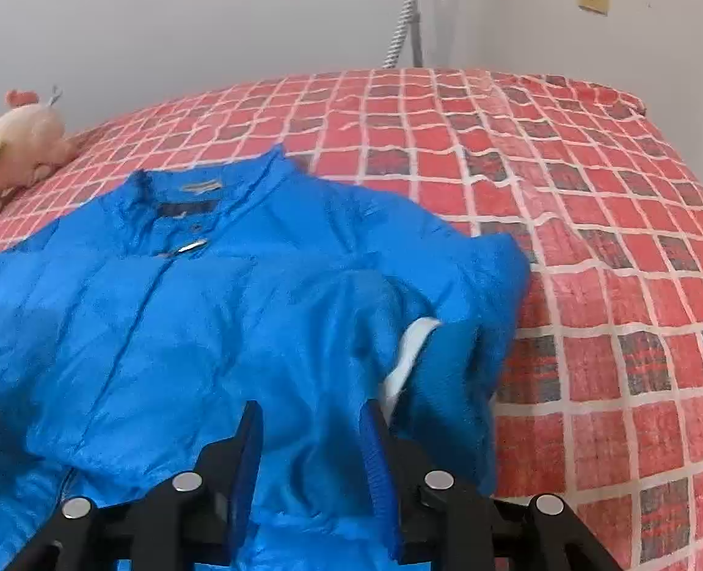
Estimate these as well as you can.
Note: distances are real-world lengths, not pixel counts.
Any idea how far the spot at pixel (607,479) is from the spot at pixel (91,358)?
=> 11.5 inches
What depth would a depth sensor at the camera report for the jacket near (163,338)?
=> 7.0 inches
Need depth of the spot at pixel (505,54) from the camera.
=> 30.1 inches
